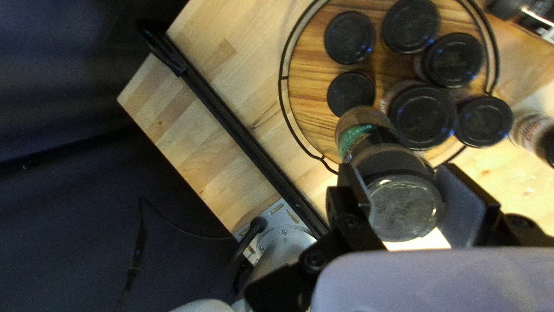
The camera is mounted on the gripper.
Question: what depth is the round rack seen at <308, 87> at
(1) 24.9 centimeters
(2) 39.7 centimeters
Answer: (2)

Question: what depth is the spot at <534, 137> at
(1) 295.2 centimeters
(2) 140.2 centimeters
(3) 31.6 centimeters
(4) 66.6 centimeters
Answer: (3)

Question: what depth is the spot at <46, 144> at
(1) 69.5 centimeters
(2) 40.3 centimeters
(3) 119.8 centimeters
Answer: (1)

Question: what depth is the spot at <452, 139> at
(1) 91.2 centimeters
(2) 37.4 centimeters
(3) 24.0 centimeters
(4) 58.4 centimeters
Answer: (2)

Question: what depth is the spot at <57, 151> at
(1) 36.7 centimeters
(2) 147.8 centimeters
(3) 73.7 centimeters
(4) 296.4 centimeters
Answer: (3)

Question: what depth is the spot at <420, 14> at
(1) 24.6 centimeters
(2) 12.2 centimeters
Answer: (1)

